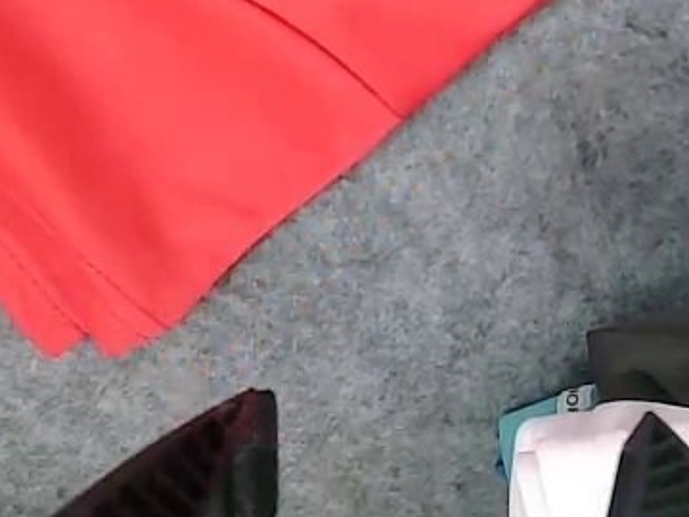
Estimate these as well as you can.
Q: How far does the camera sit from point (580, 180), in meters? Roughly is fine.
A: 0.23
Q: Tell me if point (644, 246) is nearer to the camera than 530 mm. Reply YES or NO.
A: YES
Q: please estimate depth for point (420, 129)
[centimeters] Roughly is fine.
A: 22
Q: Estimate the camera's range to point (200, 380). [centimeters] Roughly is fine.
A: 24
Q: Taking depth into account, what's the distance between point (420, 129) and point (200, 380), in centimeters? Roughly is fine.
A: 9
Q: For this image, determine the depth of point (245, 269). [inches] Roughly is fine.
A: 9
